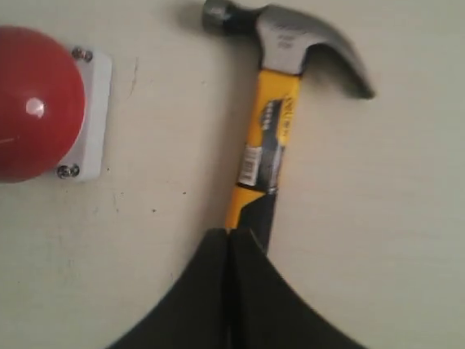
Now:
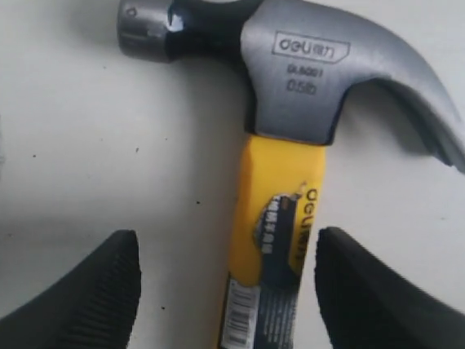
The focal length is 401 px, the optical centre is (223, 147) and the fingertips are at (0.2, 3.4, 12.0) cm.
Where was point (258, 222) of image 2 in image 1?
[261, 113]
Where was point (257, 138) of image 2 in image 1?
[263, 71]
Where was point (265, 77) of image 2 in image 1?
[267, 40]
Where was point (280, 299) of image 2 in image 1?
[270, 156]
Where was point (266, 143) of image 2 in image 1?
[267, 73]
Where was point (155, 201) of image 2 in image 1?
[210, 111]
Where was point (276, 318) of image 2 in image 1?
[269, 167]
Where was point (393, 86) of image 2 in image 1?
[329, 49]
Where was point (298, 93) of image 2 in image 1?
[283, 48]
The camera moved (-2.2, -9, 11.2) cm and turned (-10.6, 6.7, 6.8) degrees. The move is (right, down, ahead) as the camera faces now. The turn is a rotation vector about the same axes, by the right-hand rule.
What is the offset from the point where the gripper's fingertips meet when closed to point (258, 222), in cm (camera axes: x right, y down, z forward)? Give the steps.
Match in image 1: (261, 113)
Lens distortion: small
With the camera's turn undone = (261, 113) rotated by (10.6, -6.7, -6.8) degrees = (206, 35)
Disparity in y = 35 - 222 = -187 px
Pixels from centre = 35 - 147 = -112 px
Depth = (focal length × move down - pixels from centre × move ahead) / disparity = (401 × (-9) - (-112) × 11.2) / (-187) = (-3609 - (-1254.4)) / (-187) = -2354.6 / (-187) = 12.6 cm
Right of the camera = (x - centre x) × depth / focal length = (258 - 223) × 12.6 / 401 = 1.1 cm
Down from the camera = (y - centre y) × depth / focal length = (222 - 147) × 12.6 / 401 = 2.4 cm
Offset = (right, down, depth) - fingertips = (1.1, 2.4, 12.6) - (0.2, 3.4, 12.0) = (0.9, -1.0, 0.6) cm
Would the fingertips close on that exact spot? maybe
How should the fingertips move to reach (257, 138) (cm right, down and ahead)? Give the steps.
Match in image 1: (263, 71)
Lens distortion: small
With the camera's turn undone = (263, 71) rotated by (10.6, -6.7, -6.8) degrees = (203, -11)
Disparity in y = -11 - 138 = -149 px
Pixels from centre = -11 - 147 = -158 px
Depth = (focal length × move down - pixels from centre × move ahead) / disparity = (401 × (-9) - (-158) × 11.2) / (-149) = (-3609 - (-1769.6)) / (-149) = -1839.4 / (-149) = 12.3 cm
Right of the camera = (x - centre x) × depth / focal length = (257 - 223) × 12.3 / 401 = 1.0 cm
Down from the camera = (y - centre y) × depth / focal length = (138 - 147) × 12.3 / 401 = -0.3 cm
Offset = (right, down, depth) - fingertips = (1.0, -0.3, 12.3) - (0.2, 3.4, 12.0) = (0.8, -3.7, 0.3) cm
Would the fingertips close on that exact spot? no
